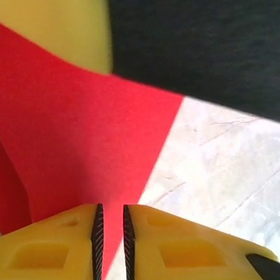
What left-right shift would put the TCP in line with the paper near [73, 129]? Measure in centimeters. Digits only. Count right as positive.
-1.1
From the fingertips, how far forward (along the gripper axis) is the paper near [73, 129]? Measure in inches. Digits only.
0.4
